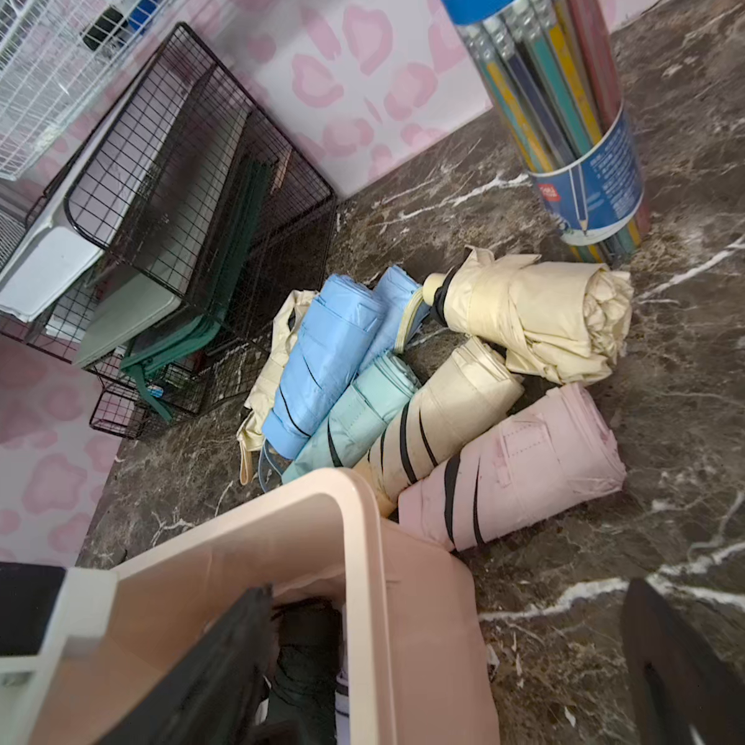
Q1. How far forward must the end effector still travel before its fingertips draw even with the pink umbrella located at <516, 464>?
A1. 14.3 centimeters

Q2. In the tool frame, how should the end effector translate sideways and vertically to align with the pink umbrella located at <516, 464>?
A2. Right by 5.0 centimeters, down by 7.1 centimeters

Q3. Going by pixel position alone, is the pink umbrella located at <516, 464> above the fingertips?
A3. Yes

